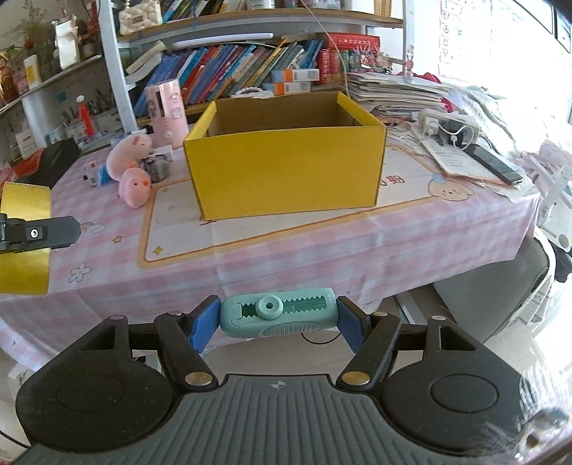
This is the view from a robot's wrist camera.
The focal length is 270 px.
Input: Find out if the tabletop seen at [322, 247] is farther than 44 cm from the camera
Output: nope
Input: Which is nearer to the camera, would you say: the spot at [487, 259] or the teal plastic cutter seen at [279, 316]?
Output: the teal plastic cutter seen at [279, 316]
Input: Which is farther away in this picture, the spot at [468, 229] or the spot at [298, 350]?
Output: the spot at [298, 350]
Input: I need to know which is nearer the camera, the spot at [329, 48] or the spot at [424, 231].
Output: the spot at [424, 231]
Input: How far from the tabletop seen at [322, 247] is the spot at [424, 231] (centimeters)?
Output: approx. 16.1 cm
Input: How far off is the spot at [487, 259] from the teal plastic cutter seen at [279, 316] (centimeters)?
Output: approx. 55.7 cm
